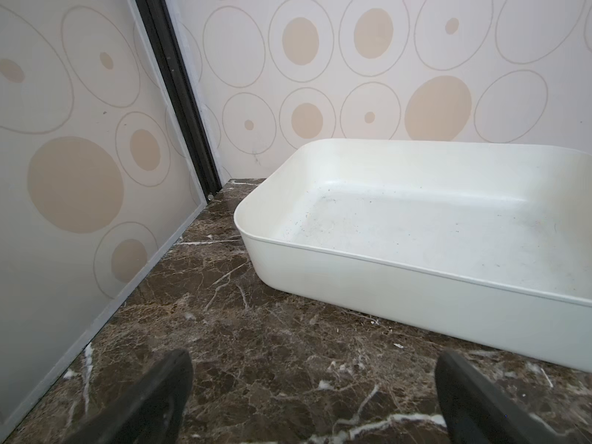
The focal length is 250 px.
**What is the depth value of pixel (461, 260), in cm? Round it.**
about 27 centimeters

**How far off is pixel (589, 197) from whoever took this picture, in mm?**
about 264 millimeters

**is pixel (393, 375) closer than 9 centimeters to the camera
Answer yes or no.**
no

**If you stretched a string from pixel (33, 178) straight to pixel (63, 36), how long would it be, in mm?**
about 154 millimeters

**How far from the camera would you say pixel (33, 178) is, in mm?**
about 273 millimeters

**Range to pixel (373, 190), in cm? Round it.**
about 41 centimeters

